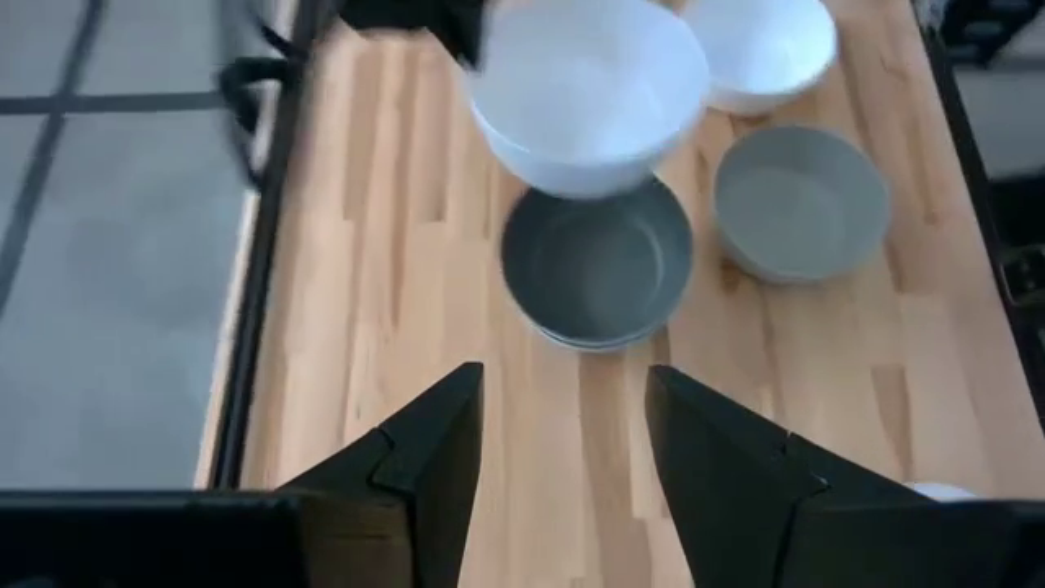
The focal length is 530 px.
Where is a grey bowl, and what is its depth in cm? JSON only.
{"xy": [596, 253], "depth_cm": 49.3}
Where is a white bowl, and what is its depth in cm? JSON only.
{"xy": [590, 82], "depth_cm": 38.5}
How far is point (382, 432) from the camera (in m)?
0.074
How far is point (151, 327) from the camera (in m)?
1.503
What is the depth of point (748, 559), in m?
0.069
